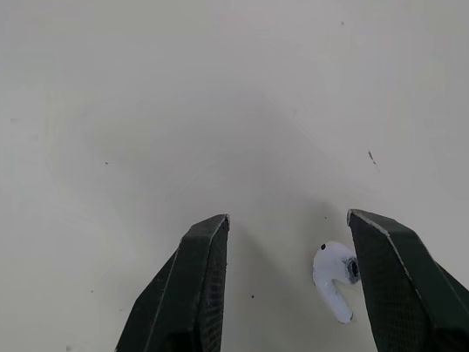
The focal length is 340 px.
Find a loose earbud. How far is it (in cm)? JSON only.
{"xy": [334, 271], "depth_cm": 11.2}
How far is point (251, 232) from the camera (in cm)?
11.8
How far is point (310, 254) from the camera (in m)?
0.120
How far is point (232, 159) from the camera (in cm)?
12.2
